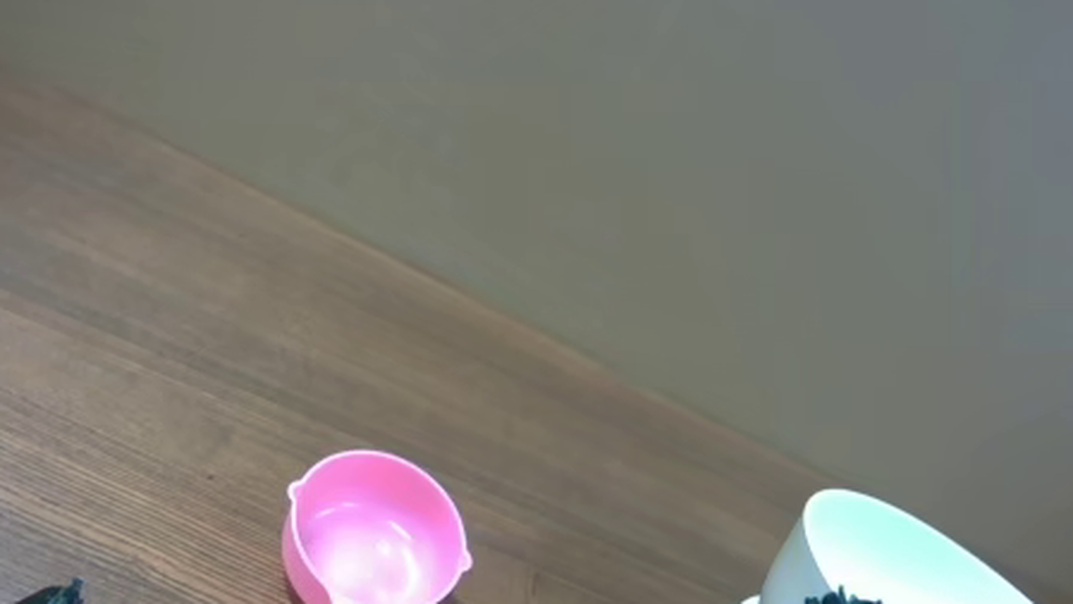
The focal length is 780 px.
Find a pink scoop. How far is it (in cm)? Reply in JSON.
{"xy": [376, 545], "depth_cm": 33.4}
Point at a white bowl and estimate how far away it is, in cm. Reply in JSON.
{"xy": [863, 550], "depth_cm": 38.7}
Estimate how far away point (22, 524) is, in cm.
27.7
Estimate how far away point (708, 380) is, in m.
0.646
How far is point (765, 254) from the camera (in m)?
0.594
